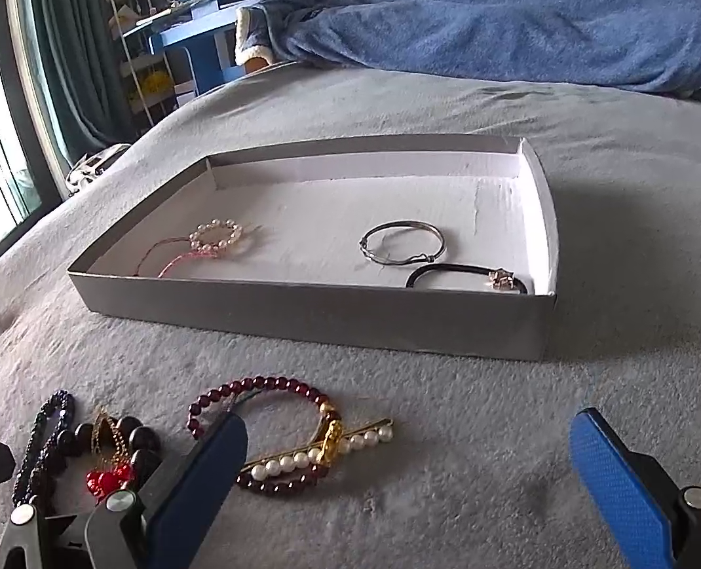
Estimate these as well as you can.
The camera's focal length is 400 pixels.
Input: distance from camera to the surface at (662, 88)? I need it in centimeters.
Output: 57.7 cm
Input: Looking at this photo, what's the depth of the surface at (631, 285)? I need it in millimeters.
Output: 182 mm
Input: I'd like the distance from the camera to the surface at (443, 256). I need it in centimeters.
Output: 22.5 cm
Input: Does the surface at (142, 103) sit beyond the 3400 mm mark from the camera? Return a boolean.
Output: false
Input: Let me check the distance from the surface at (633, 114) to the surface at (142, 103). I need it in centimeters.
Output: 221.8 cm
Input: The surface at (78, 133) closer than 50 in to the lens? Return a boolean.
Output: false
